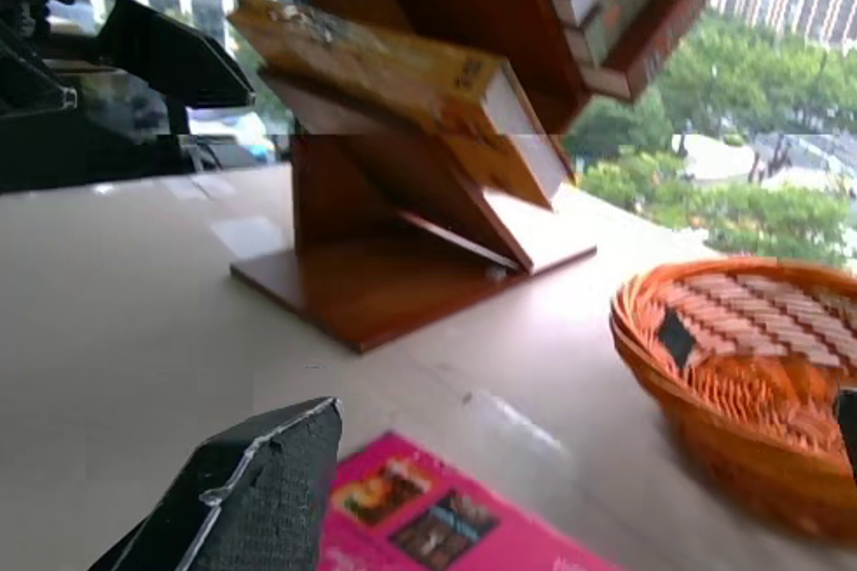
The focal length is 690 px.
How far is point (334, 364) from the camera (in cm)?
43.5
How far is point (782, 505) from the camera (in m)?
0.330
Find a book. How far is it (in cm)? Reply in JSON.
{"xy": [459, 91], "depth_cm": 35.2}
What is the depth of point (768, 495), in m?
0.332
